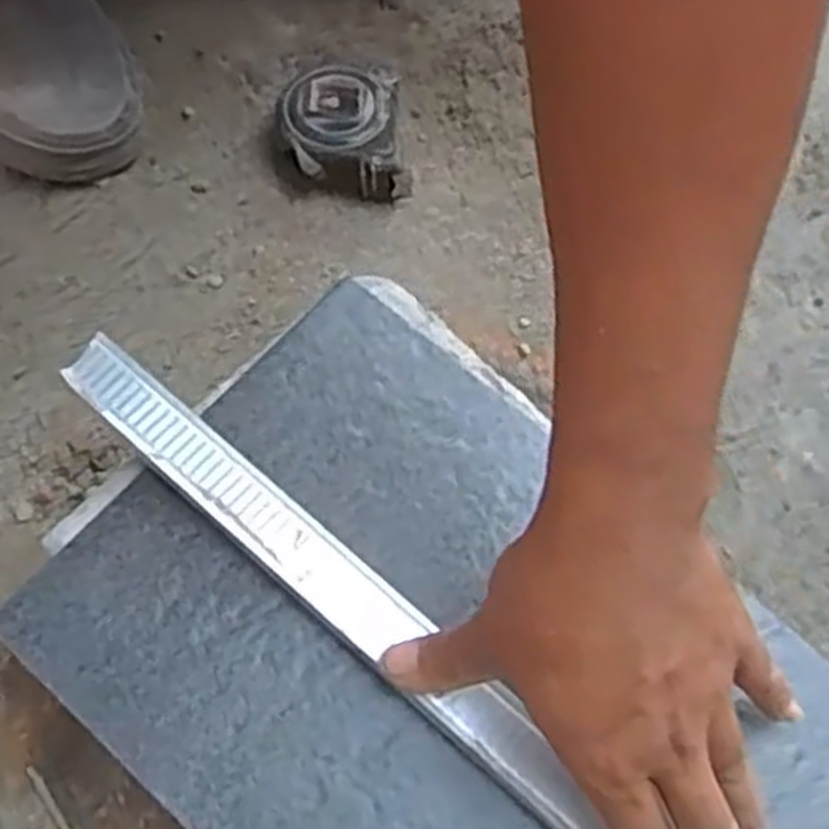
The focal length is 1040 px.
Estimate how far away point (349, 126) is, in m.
0.58
